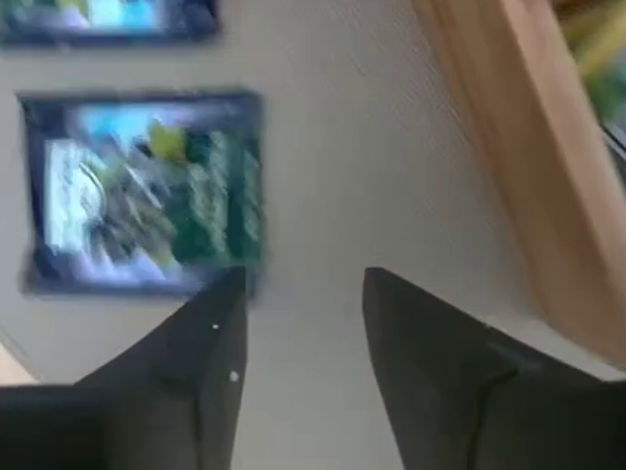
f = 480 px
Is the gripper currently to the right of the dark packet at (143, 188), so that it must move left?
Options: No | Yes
Yes
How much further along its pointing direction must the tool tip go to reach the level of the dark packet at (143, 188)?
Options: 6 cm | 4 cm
4 cm
